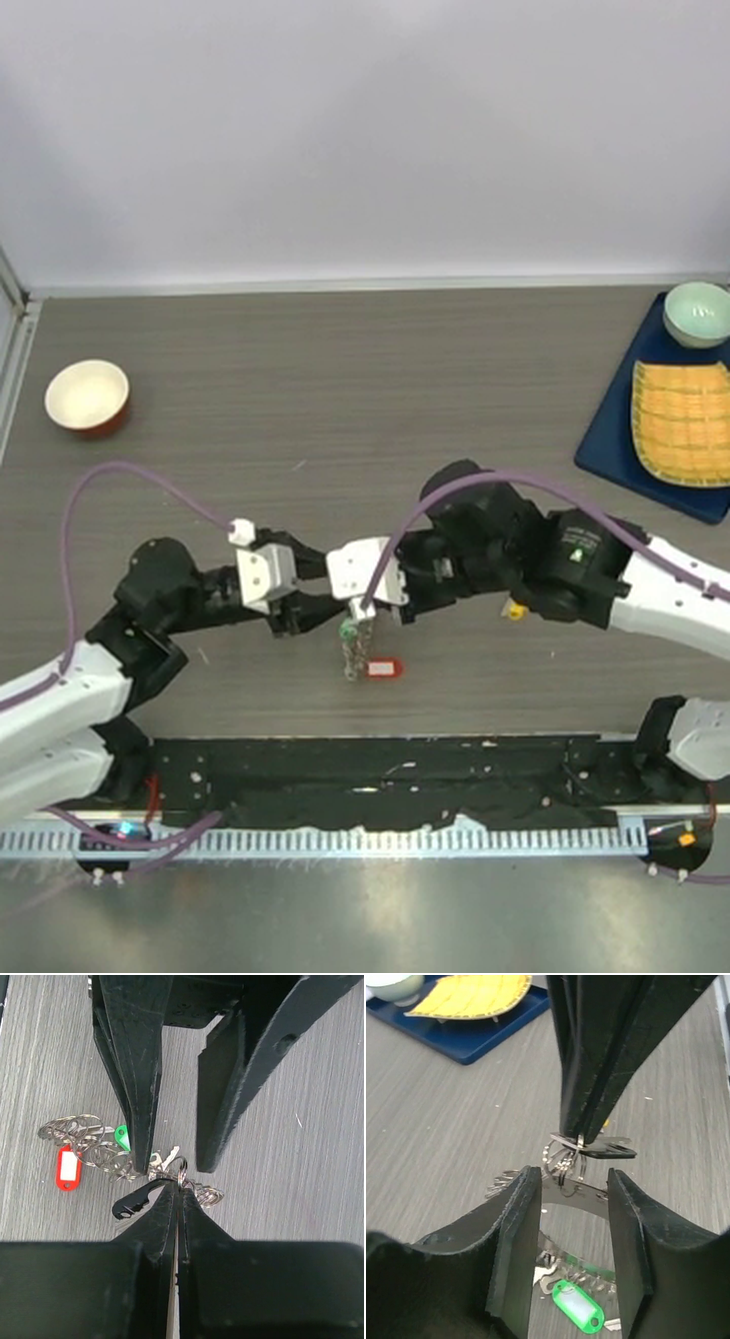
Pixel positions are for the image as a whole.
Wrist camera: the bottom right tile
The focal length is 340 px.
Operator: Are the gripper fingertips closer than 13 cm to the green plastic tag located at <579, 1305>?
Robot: No.
